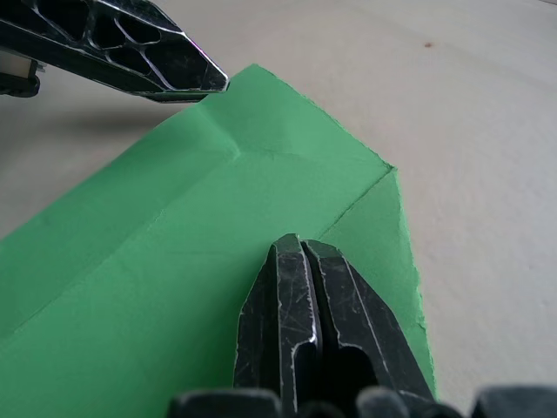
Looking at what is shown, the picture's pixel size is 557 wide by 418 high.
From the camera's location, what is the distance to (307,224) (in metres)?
0.111

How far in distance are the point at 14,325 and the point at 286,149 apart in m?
0.104

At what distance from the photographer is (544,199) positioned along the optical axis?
0.360 feet

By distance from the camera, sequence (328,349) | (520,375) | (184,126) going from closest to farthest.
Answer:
(328,349) < (520,375) < (184,126)

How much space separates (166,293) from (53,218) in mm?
56

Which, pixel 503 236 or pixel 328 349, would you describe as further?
pixel 503 236

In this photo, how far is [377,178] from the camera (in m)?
0.120

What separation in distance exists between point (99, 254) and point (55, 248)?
0.057ft

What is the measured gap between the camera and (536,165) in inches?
4.59

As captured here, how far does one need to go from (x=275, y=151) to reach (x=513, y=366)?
0.317 ft

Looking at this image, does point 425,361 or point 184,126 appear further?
point 184,126

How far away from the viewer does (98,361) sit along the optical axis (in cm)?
9.2

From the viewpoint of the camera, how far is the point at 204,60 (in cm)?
11.3

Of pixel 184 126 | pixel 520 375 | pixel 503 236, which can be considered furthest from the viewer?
pixel 184 126

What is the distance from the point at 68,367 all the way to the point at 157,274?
0.109 ft

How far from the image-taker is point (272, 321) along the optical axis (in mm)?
62

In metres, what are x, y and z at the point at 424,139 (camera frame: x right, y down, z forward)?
(0.055, -0.026, 0.129)

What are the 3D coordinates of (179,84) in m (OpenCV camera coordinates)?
(-0.034, -0.042, 0.116)

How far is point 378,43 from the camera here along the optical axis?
0.165 meters

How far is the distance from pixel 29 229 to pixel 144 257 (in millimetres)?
48

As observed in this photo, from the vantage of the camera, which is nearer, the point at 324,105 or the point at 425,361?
the point at 425,361

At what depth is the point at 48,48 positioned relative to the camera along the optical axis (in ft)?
0.316

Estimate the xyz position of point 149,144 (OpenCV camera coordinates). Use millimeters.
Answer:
(-53, -26, 138)
